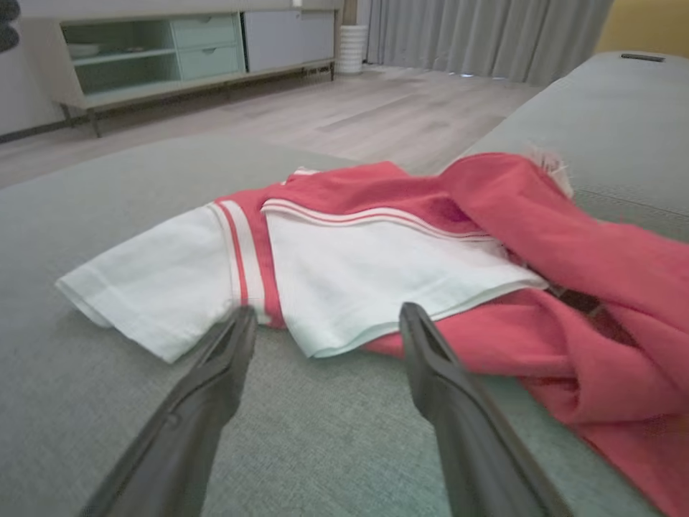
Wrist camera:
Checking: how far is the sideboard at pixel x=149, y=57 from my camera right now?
188.9 centimeters
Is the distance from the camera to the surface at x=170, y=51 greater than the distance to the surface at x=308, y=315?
Yep
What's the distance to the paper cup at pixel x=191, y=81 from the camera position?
Can't see any paper cup
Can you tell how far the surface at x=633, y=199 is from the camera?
46.5 centimeters
